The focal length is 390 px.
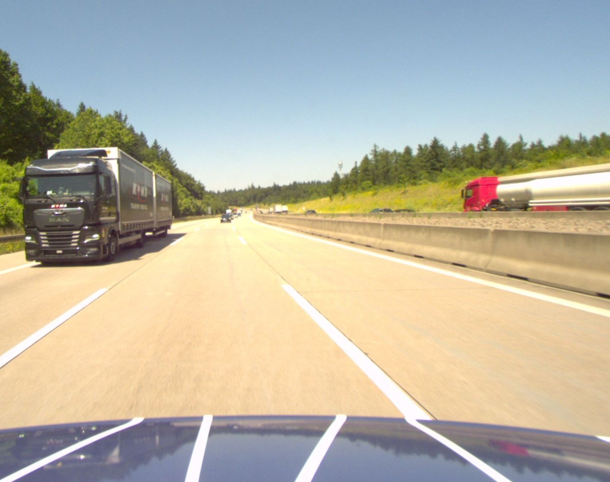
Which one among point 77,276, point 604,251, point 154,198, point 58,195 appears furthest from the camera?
point 154,198

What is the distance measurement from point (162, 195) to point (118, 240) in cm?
1141

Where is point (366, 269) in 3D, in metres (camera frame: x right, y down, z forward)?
(1.49, 0.77, 11.77)

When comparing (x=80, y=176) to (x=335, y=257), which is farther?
(x=335, y=257)

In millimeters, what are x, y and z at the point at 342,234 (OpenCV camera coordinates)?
(1549, -356, 21297)

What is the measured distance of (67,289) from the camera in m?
7.98

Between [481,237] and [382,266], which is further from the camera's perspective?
[382,266]

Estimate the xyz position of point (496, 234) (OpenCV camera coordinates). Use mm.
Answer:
(4178, -186, 10565)

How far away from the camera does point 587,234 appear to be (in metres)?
10.3

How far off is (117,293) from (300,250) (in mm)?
9782

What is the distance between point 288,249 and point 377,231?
365 cm

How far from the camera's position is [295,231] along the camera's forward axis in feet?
105

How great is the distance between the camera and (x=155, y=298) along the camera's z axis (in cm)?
742

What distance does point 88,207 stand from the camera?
10672 mm

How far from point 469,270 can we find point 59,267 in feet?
38.5

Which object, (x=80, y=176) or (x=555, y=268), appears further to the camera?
(x=80, y=176)

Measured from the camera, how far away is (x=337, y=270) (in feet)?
38.0

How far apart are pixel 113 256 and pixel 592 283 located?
11777mm

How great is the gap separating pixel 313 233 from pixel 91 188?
56.9 ft

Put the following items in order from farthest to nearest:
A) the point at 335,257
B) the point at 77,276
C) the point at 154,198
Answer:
the point at 154,198, the point at 335,257, the point at 77,276

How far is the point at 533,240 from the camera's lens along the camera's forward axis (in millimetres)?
9343

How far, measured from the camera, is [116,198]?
1285cm

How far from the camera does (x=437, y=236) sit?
1268 cm
